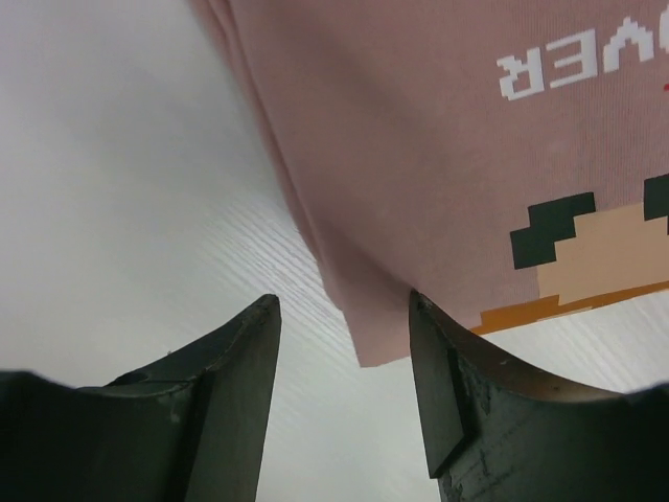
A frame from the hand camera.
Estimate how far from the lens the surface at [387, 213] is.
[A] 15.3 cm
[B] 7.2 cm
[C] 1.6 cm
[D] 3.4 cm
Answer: A
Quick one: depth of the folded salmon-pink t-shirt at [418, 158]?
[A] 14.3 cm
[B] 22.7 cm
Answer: A
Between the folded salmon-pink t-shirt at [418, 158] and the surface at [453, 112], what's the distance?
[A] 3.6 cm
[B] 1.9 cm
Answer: B
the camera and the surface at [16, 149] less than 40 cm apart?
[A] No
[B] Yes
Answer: B
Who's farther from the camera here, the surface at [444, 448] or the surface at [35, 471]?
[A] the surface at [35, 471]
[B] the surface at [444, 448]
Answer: B
